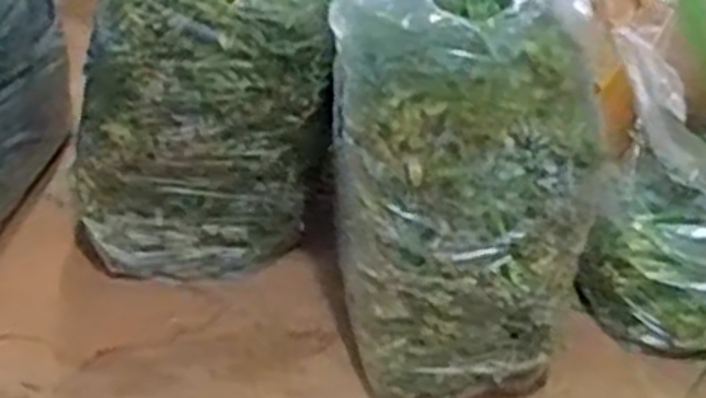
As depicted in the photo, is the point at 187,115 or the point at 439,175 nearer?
the point at 439,175

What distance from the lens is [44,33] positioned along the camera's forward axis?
6.008ft

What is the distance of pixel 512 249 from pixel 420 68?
26.7 cm

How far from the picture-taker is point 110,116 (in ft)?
5.137

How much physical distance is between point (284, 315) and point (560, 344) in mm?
423

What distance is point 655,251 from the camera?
1501 millimetres

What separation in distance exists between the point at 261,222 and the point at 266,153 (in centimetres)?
13.4

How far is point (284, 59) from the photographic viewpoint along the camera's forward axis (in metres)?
1.489

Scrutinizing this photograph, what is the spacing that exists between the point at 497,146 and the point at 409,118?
4.53 inches

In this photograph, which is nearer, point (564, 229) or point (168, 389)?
point (564, 229)

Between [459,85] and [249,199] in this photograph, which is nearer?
[459,85]

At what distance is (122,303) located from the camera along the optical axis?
1.657 metres

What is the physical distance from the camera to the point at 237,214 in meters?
1.645

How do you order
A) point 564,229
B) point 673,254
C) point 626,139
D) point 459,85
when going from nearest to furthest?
point 459,85, point 564,229, point 673,254, point 626,139

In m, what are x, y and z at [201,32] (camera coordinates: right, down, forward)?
(-0.215, -0.237, 1.445)

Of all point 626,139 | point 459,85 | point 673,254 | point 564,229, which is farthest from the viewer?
point 626,139

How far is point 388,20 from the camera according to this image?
3.841 ft

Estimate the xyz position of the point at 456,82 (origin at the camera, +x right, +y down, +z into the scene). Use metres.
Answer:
(0.120, -0.136, 1.181)

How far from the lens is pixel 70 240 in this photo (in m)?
1.780

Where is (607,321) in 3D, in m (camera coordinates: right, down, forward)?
(0.380, 0.184, 1.526)

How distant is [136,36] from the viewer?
1.467 m

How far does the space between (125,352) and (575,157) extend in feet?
2.474

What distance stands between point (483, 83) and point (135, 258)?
76.2 cm
